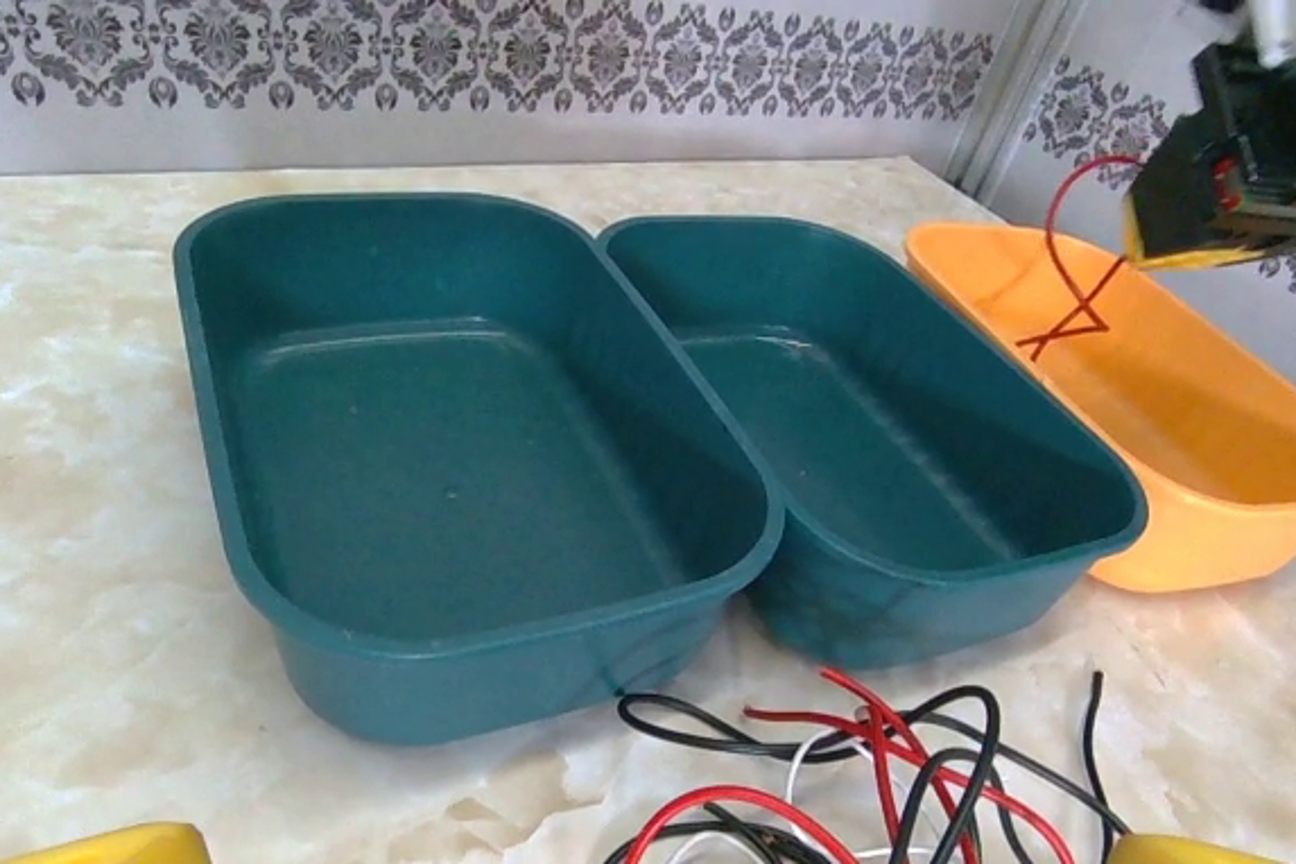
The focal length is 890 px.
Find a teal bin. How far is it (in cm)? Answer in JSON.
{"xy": [496, 514], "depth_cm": 34.3}
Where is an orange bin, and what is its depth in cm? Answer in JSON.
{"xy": [1245, 464], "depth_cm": 45.7}
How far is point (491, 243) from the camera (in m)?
0.399
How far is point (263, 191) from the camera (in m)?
0.492
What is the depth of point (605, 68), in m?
0.584
